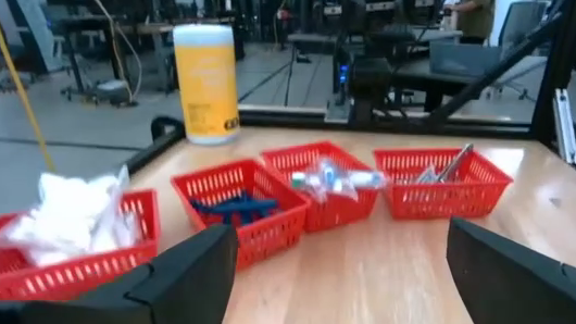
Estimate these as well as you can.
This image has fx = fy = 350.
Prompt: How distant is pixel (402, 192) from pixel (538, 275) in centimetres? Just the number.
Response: 36.7

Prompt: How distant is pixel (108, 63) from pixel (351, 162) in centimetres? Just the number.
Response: 533.4

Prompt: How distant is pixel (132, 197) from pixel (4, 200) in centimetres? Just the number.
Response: 248.8

